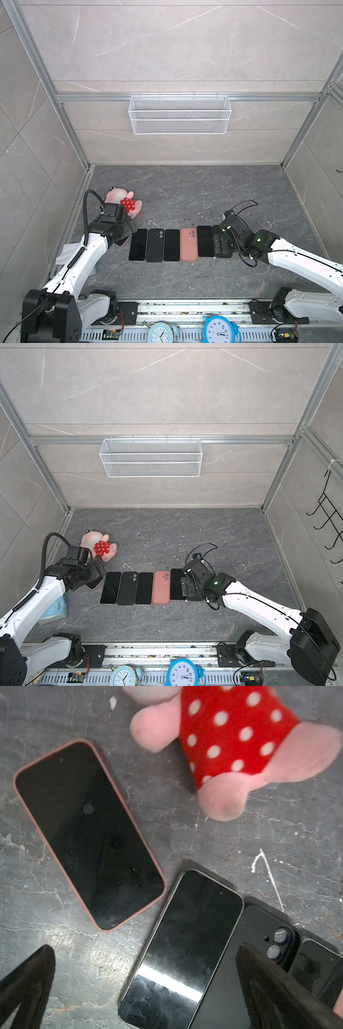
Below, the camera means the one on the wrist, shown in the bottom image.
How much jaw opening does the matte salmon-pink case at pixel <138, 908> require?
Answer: Probably around 7.5 cm.
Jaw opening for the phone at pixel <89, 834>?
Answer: Around 7.3 cm, I'd say.
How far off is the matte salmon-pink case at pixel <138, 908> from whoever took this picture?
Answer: That's 17.7 cm.
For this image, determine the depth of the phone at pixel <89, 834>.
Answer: 17.0 cm, roughly.
